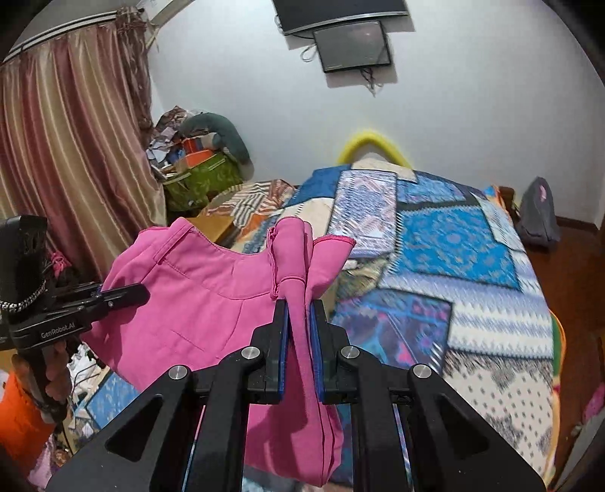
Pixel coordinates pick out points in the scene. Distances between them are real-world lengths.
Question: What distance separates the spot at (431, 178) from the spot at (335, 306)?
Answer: 548 millimetres

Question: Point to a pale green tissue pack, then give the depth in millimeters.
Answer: no pale green tissue pack visible

